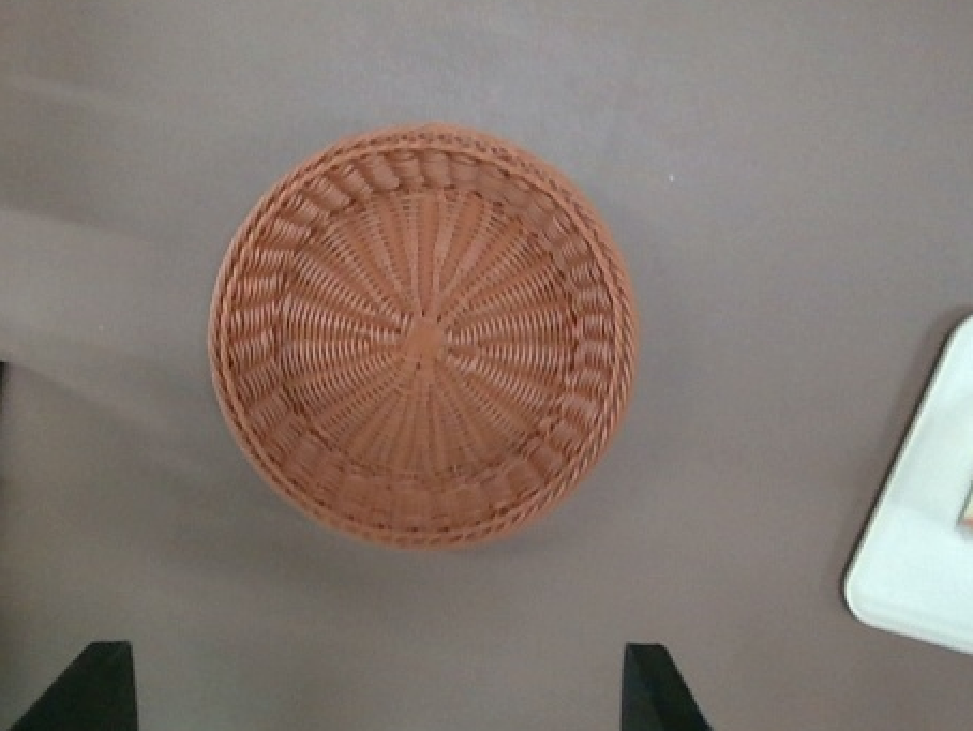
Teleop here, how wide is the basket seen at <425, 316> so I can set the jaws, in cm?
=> About 28.9 cm
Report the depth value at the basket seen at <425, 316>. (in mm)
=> About 606 mm
